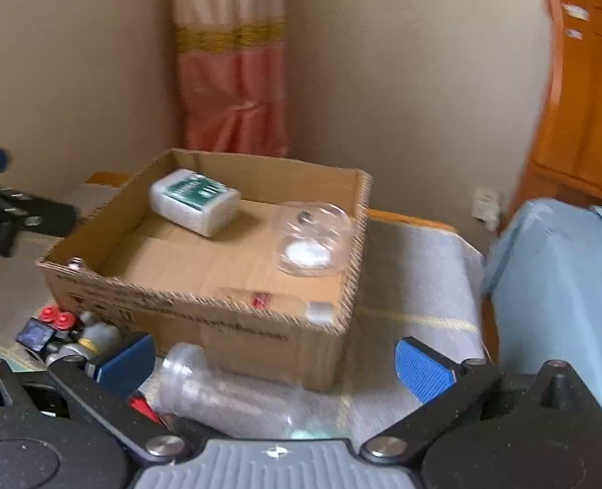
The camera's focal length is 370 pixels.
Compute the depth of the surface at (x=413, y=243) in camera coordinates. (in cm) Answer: 43.5 centimetres
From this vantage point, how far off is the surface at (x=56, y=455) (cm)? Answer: 4.5 centimetres
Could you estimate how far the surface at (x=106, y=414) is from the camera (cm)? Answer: 6.2 centimetres
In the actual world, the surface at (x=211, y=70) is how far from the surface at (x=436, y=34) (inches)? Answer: 23.6 inches
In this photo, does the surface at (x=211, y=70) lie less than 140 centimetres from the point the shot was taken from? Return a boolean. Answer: True
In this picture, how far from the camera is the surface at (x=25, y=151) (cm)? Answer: 42.9 centimetres
